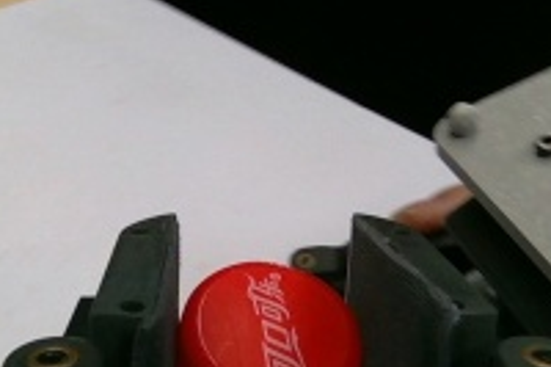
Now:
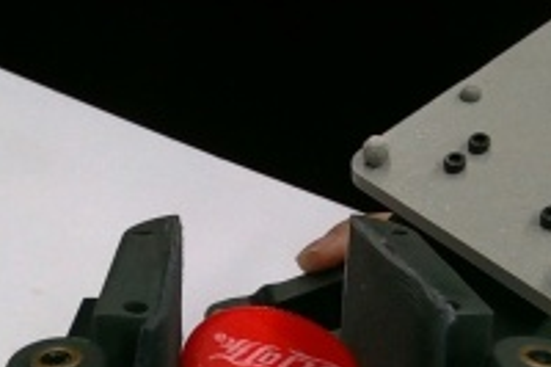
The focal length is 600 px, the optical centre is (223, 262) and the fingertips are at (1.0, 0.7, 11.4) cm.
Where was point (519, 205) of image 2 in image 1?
out of view
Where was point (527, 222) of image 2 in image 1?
out of view
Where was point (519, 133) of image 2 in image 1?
out of view
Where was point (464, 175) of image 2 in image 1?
out of view
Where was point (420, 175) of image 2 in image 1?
[504, 154]
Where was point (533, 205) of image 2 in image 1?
out of view
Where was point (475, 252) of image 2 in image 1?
[537, 252]
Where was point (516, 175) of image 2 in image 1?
out of view
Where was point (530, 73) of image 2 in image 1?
out of view
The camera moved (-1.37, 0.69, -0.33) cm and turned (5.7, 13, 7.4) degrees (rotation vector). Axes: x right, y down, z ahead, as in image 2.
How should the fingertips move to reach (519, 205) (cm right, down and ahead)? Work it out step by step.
Same point in image 1: out of view, so can't triangulate
Depth by eye: about 13.0 cm
Right of the camera = (x - centre x) * depth / focal length = (519 - 223) * 13.0 / 600 = 6.4 cm
Down from the camera = (y - centre y) * depth / focal length = (205 - 262) * 13.0 / 600 = -1.2 cm
Offset = (right, down, depth) - fingertips = (6.4, -1.2, 13.0) - (1.0, 0.7, 11.4) = (5.4, -1.9, 1.6) cm
Between the fingers? no
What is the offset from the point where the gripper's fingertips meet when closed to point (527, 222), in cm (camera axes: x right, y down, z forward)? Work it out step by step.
Same point in image 1: out of view, so can't triangulate
Depth by eye: about 12.8 cm
Right of the camera = (x - centre x) * depth / focal length = (527 - 223) * 12.8 / 600 = 6.5 cm
Down from the camera = (y - centre y) * depth / focal length = (222 - 262) * 12.8 / 600 = -0.9 cm
Offset = (right, down, depth) - fingertips = (6.5, -0.9, 12.8) - (1.0, 0.7, 11.4) = (5.5, -1.6, 1.4) cm
Between the fingers? no
